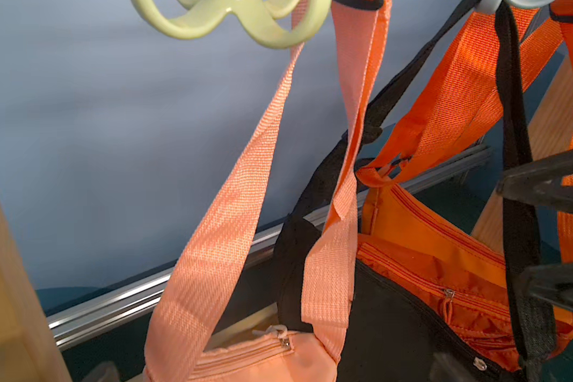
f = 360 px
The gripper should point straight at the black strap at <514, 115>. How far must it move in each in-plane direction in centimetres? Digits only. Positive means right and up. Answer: 15.5, 0.4
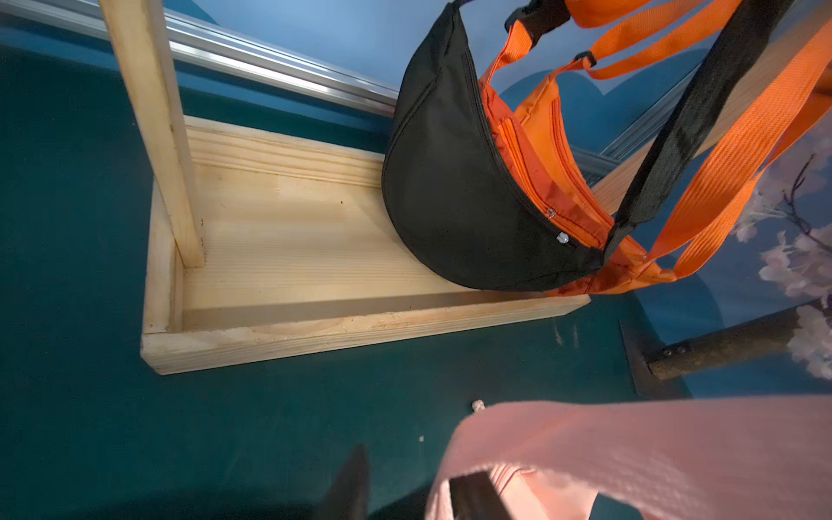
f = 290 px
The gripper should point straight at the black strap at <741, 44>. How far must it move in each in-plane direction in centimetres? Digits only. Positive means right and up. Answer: 19.9, 12.7
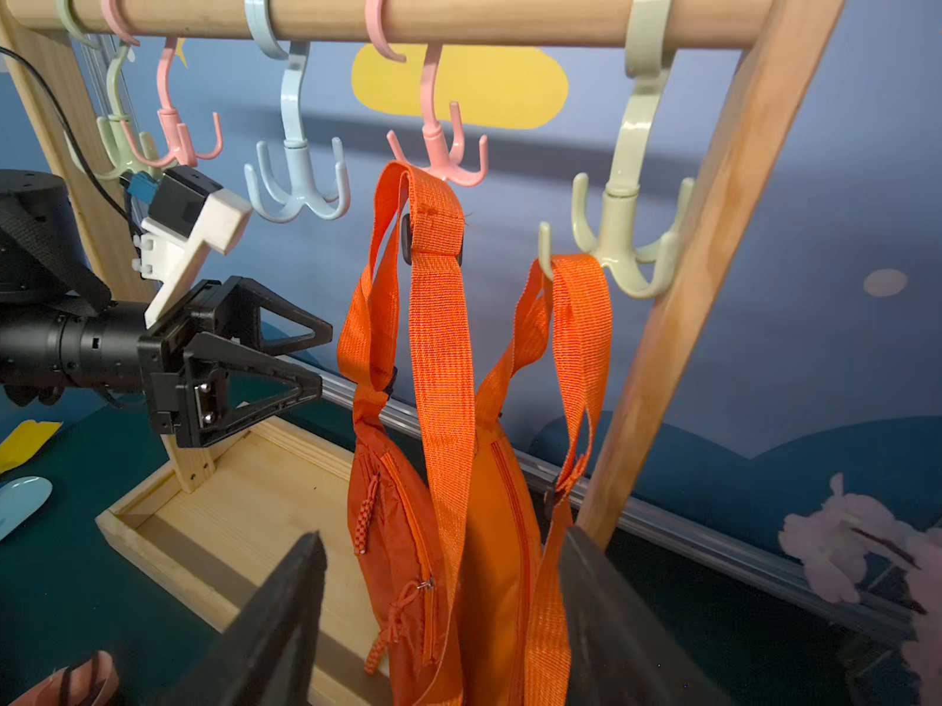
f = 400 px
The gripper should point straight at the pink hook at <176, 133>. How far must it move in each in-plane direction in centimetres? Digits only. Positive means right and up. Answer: -20.3, 8.1
